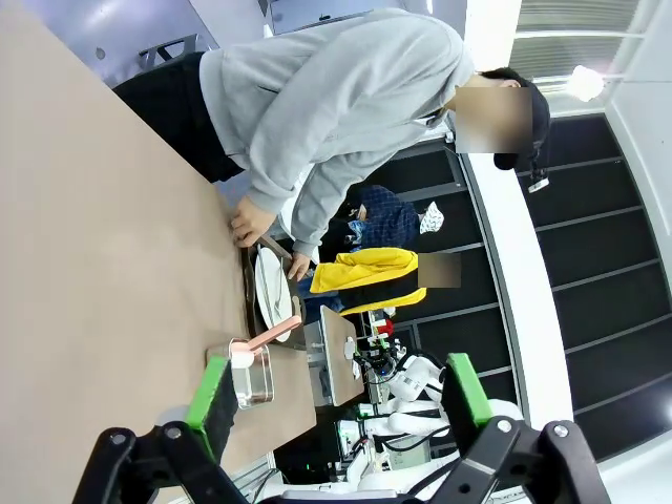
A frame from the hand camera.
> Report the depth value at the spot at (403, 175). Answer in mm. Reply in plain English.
Relative to the camera, the spot at (403, 175) sits at a depth of 5645 millimeters.
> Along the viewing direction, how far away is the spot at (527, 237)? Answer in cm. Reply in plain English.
From the viewpoint of this photo, the spot at (527, 237) is 445.3 centimeters away.
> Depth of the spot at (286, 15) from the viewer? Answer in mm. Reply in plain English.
The distance between the lens and the spot at (286, 15) is 3078 millimeters.
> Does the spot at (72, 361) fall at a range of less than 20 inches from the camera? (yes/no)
yes
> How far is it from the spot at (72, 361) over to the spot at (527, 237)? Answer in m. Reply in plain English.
A string stretched from the spot at (72, 361) to the spot at (527, 237) would measure 4.961 meters.
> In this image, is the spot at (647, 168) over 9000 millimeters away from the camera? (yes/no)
no
